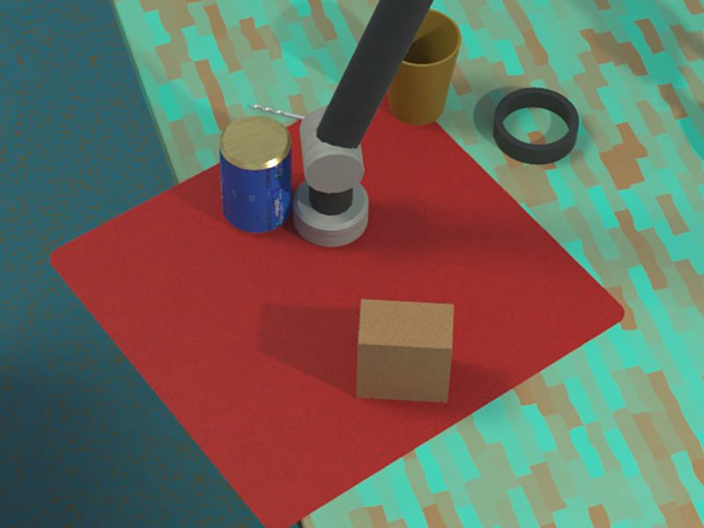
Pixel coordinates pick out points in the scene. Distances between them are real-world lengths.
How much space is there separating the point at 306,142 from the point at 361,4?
0.355 metres

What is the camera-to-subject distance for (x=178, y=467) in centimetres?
287.9

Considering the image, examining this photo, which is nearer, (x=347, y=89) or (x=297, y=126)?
(x=347, y=89)

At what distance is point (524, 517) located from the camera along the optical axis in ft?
6.427

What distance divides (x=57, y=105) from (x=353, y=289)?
1296mm

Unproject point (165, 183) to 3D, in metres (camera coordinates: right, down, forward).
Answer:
(-0.289, -0.125, 3.201)

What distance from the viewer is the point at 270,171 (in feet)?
6.859

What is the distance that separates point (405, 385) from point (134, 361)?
275mm

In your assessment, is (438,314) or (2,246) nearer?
(438,314)

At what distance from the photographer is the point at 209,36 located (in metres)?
2.346

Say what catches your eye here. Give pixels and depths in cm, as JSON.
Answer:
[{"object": "cup", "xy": [426, 71], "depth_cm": 218.2}]

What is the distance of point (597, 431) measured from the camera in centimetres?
202.1

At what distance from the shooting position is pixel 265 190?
2.111 m

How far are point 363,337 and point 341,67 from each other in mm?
453

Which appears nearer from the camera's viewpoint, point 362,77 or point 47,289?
point 362,77

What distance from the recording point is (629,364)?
2072 mm

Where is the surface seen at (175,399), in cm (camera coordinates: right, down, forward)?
(-17.4, 13.3, 203.6)

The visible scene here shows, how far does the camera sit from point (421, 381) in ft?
6.602
